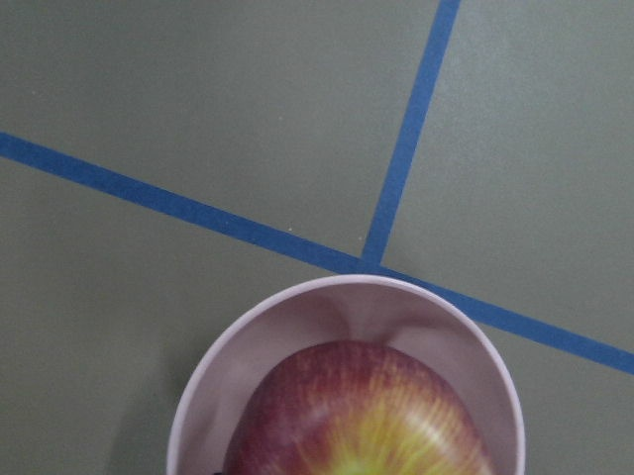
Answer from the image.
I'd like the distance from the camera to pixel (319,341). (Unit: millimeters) 197
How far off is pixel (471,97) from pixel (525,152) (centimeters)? 3.9
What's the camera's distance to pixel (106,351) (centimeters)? 19.8
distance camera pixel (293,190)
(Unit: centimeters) 21.2
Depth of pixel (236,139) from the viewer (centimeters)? 20.9
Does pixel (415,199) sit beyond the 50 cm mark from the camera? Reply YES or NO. NO.
